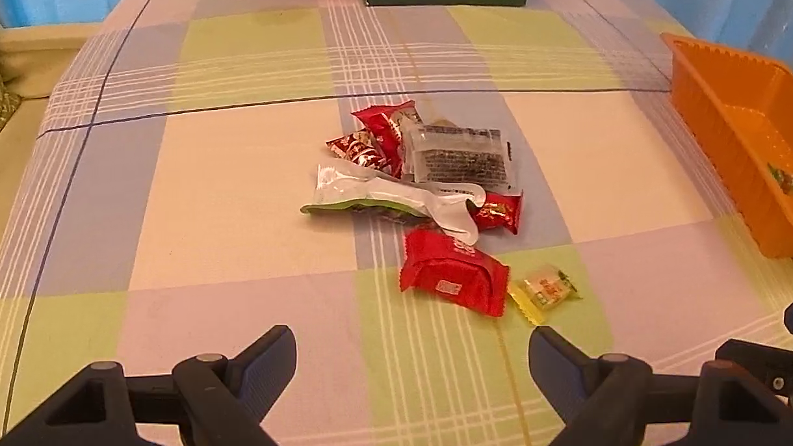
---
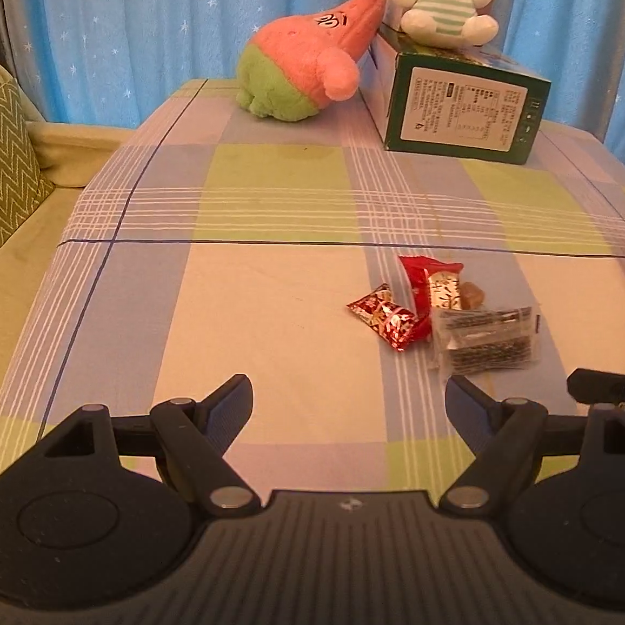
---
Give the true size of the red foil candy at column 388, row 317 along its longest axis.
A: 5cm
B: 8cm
A
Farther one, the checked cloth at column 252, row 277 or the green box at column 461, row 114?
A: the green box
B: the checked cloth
A
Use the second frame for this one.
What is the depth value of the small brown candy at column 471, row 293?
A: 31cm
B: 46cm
A
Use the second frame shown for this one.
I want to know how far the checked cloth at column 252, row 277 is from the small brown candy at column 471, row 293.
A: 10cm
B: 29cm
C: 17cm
C
